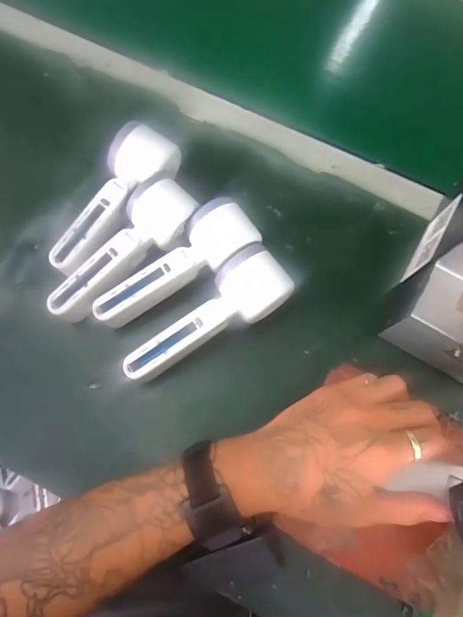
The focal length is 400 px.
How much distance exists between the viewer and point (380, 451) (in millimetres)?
269

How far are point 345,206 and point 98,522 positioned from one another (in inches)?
13.97

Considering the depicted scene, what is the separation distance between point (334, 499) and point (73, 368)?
0.252m

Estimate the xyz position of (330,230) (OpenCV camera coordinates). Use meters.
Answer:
(0.102, -0.080, 0.415)

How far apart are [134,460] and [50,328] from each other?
148 millimetres

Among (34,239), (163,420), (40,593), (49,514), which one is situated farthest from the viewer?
(34,239)

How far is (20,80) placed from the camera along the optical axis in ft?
2.173

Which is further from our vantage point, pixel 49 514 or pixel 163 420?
pixel 163 420

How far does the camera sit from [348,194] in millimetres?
416

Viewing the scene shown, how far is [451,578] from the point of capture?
33.3cm

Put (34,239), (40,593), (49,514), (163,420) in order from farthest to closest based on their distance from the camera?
(34,239)
(163,420)
(49,514)
(40,593)

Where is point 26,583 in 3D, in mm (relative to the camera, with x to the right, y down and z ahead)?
(-134, 179, 264)

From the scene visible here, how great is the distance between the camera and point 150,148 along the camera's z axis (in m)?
0.378

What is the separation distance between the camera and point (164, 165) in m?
0.391

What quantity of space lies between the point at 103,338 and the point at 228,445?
0.546 ft

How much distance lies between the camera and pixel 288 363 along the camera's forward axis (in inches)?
15.16

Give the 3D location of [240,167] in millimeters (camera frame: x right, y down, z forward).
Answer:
(9, -151, 433)

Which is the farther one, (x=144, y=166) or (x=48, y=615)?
(x=144, y=166)

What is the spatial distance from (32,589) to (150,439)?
130 millimetres

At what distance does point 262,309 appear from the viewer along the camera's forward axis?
365 millimetres

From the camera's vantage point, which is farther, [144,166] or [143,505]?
[144,166]

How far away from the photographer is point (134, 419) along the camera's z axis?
0.366 metres
